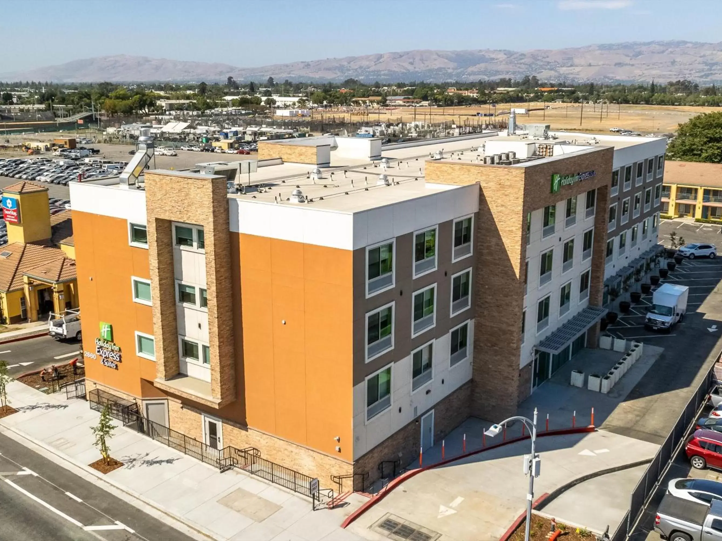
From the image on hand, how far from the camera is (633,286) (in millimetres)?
57763

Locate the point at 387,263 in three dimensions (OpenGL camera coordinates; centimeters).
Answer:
(105, 27, -2771)

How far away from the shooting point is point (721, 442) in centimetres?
3004

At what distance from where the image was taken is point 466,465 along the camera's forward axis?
30.5 meters

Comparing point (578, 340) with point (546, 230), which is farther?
point (578, 340)

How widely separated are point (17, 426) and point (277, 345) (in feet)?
50.0

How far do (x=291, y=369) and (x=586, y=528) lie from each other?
42.1ft

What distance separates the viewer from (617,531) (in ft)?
78.4

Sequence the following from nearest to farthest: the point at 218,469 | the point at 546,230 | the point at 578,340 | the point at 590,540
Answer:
the point at 590,540, the point at 218,469, the point at 546,230, the point at 578,340

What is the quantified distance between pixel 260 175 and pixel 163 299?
475 inches

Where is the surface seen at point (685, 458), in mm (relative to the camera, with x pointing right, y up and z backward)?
(14795, -8568, -31403)

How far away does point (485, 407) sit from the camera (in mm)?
35296

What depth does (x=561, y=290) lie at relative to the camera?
40317 mm

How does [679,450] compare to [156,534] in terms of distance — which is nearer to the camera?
[156,534]

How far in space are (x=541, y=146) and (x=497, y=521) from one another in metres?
26.1

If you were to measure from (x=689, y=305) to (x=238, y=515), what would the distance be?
41891 millimetres

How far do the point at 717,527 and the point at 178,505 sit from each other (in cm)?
2017

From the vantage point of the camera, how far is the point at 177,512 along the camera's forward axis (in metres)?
27.0

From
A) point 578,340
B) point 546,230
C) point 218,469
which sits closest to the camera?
point 218,469

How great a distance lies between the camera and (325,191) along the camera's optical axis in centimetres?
3436

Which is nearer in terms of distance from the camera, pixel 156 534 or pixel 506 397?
pixel 156 534

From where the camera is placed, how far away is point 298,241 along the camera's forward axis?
2682 cm

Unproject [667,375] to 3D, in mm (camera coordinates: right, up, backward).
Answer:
(18089, -6222, -40675)
